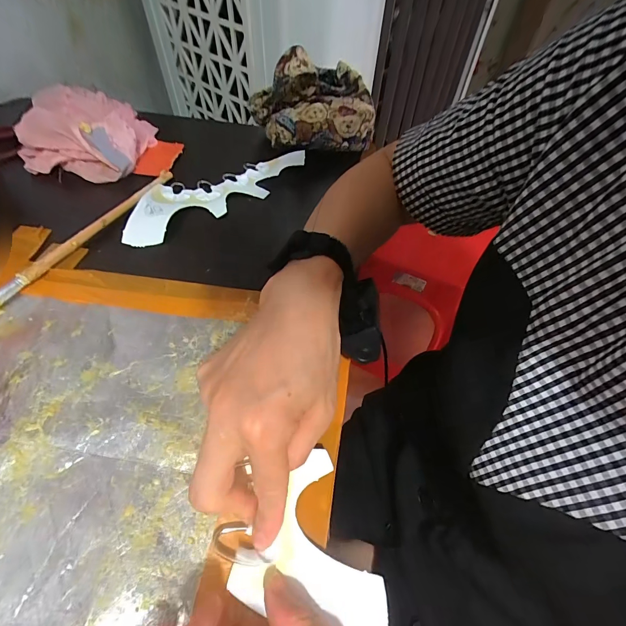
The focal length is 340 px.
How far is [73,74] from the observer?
24.53 inches

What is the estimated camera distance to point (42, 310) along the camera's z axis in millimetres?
300

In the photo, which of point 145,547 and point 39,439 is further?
point 39,439

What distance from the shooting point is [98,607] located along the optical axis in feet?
0.603

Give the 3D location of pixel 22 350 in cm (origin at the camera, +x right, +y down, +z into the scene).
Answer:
(-23.4, 3.0, 27.2)

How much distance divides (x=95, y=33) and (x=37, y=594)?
96.7 cm

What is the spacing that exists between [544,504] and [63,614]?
0.925ft

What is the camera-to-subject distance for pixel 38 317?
0.296 metres

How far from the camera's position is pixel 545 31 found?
43.81 inches

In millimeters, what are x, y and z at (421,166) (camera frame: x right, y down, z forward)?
(90, -123, 281)

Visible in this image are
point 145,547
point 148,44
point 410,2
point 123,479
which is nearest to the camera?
point 145,547

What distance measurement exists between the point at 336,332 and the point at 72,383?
212mm

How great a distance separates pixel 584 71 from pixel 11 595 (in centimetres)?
42.8

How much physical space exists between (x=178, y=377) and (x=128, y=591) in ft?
0.434

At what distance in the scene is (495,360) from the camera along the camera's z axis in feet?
0.774

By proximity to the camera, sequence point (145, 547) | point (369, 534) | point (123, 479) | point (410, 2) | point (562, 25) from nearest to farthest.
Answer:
point (145, 547), point (123, 479), point (369, 534), point (410, 2), point (562, 25)

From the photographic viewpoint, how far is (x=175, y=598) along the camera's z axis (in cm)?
19.0

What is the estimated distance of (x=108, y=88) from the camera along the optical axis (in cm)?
84.0

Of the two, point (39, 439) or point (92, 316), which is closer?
point (39, 439)

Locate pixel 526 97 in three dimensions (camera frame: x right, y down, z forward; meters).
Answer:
(0.133, -0.134, 0.209)

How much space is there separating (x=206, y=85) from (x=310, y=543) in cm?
74.1

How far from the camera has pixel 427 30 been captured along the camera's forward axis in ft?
2.304

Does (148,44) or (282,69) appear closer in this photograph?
(282,69)
